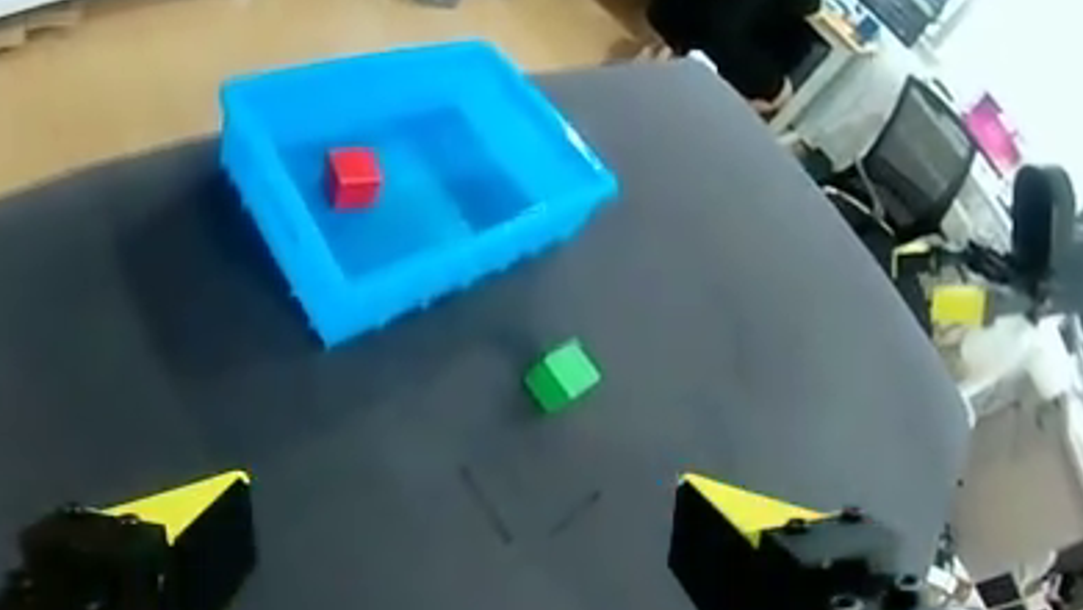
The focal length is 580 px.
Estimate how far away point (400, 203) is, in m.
0.411
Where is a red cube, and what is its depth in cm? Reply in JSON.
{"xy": [353, 162], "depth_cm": 37.4}
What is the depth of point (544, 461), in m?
0.340
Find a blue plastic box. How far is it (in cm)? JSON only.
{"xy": [494, 181], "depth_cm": 45.9}
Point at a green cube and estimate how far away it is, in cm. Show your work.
Position in the image: (560, 381)
Endpoints: (533, 396), (588, 359)
Size in the image = sqrt((588 - 533)^2 + (396 - 359)^2) = 66 px
Actual size: about 4.1 cm
Depth = focal length * actual size / size in the image = 580 * 4.1 / 66 = 36.0 cm
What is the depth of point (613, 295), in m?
0.439
